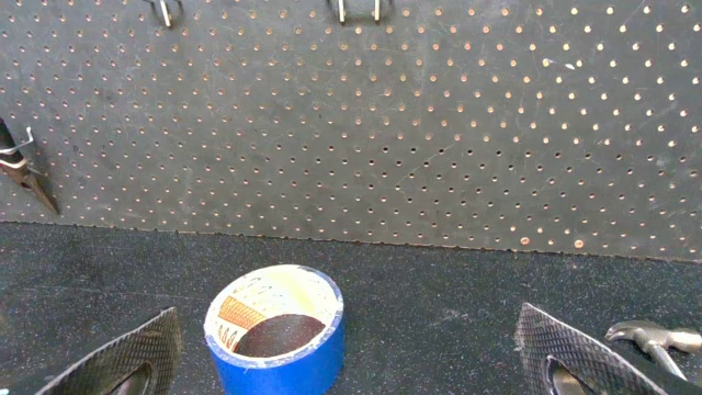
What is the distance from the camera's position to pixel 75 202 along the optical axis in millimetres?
409

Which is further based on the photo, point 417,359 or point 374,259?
point 374,259

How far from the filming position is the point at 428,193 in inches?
13.66

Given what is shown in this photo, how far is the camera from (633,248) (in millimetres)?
344

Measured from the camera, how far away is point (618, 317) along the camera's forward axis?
0.941 ft

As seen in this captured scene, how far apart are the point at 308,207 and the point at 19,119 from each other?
315mm

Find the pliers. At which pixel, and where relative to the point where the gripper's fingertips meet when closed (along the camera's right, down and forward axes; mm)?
(22, 167), offset (-341, -66, 273)

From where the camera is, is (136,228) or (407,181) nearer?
(407,181)

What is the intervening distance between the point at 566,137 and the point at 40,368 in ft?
1.487

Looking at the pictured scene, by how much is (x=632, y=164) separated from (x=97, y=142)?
514 millimetres

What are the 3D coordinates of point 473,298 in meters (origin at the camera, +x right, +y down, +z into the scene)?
(0.107, 0.084, 0.308)

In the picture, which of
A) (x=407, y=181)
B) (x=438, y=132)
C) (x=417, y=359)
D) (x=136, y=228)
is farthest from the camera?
(x=136, y=228)

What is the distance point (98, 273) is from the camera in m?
0.349

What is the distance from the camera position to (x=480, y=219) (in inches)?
13.84

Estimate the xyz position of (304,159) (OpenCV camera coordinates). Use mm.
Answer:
(-43, -40, 349)

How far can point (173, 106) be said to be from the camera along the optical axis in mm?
343

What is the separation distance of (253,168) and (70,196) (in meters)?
0.228

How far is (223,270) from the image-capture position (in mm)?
349
